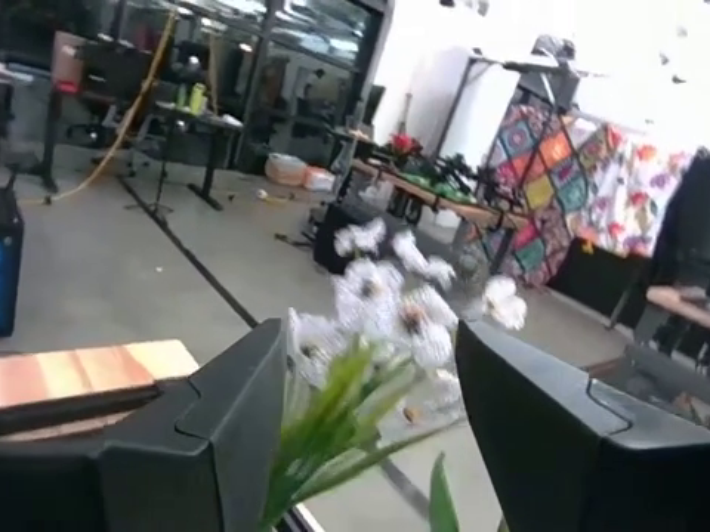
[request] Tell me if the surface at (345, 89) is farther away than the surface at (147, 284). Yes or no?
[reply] Yes
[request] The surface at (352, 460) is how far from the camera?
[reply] Somewhere near 0.25 m.
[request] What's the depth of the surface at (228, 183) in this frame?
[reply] It's 4.86 m away.
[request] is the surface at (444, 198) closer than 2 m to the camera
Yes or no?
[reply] No
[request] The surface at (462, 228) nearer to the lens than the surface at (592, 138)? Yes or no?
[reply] Yes
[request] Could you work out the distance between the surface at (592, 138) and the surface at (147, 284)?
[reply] It comes to 4.10 m.
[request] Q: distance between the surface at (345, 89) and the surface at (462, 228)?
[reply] Approximately 2.68 m.
